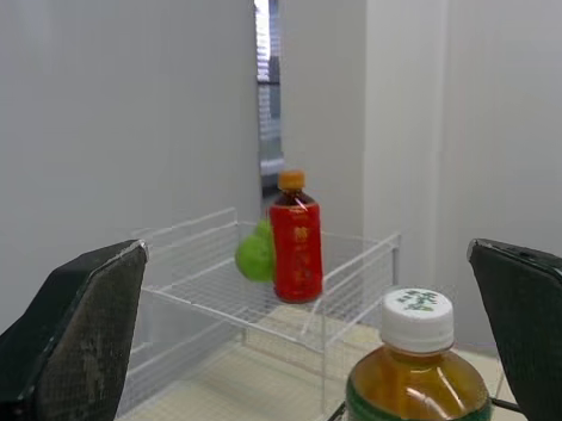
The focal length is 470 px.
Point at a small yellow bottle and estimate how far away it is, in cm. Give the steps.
Position in the image: (417, 398)
Edges: (346, 391), (487, 391)
Span in the image = 487 - 346 = 141 px
Actual span ≈ 6.1 cm
Distance from the camera = focal length · actual span / span in the image = 470 · 6.1 / 141 = 20.3 cm
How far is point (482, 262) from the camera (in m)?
0.094
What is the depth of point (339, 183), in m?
0.903
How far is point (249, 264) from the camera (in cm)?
58.5
